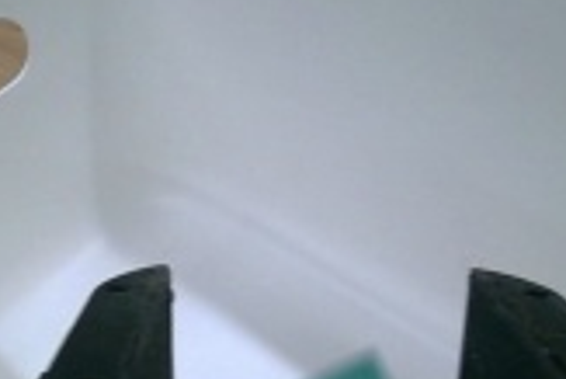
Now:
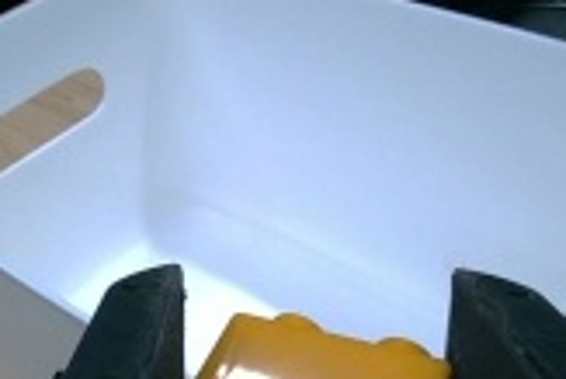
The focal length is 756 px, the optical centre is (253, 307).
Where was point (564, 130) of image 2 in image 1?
out of view
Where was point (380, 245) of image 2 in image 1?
[402, 261]
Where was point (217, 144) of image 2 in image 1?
[187, 114]
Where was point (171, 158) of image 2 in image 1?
[128, 131]
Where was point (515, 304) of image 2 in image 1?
on the gripper
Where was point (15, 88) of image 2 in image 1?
out of view
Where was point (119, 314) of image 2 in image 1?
on the gripper
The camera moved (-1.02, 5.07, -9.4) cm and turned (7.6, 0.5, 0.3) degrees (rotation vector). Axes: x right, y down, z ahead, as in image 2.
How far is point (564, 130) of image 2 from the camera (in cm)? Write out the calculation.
Same point in image 1: out of view, so can't triangulate
Estimated depth ≈ 27.0 cm
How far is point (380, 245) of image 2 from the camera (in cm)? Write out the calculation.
Same point in image 1: (402, 261)
Lens distortion: small
Corrected for the turn = (402, 261) rotated by (-7.6, -0.5, -0.3) degrees = (395, 361)
Shift in y = 361 - 245 = 116 px
Pixels from centre = 361 - 307 = 54 px
Depth = (focal length * move down - pixels from centre * move ahead) / shift = (756 * 5.07 - 54 * (-9.4)) / 116 = (3832.92 - (-507.6)) / 116 = 4340.52 / 116 = 37.4 cm
